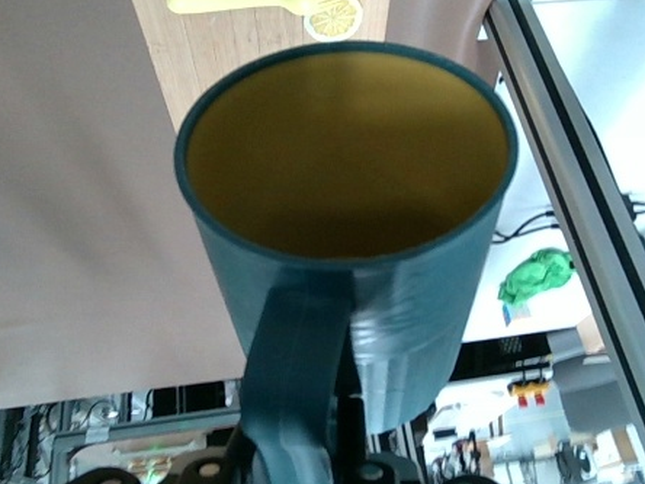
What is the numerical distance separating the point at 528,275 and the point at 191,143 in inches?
45.51

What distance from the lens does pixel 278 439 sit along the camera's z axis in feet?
0.37

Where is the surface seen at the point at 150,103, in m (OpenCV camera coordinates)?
(-0.193, -0.155, 0.637)

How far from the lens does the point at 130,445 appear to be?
2168mm

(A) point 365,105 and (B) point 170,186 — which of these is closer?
(A) point 365,105

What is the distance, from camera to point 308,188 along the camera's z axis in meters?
0.19

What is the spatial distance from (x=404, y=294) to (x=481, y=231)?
0.070ft

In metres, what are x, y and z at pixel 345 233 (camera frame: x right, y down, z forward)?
(0.008, -0.003, 0.198)

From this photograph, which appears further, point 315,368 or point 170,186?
point 170,186

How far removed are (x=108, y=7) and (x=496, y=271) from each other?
3.044 ft

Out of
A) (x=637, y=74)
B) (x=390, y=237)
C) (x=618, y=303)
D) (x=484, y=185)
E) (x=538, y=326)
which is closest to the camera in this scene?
(x=484, y=185)

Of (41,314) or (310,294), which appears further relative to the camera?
(41,314)

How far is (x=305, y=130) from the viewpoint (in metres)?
0.17

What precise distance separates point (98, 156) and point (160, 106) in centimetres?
12.2

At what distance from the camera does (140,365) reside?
1398 mm

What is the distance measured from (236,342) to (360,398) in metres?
1.23

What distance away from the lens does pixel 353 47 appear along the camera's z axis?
16.0cm

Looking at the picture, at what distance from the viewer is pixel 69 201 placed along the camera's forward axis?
2.548 feet

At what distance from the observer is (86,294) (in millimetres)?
1025

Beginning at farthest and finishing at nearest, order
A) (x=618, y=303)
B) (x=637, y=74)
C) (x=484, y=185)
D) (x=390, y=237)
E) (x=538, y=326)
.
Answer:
(x=538, y=326)
(x=637, y=74)
(x=618, y=303)
(x=390, y=237)
(x=484, y=185)

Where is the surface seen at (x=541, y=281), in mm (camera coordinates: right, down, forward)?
(471, 85, 1198)

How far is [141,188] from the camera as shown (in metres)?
0.77

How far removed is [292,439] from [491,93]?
95mm
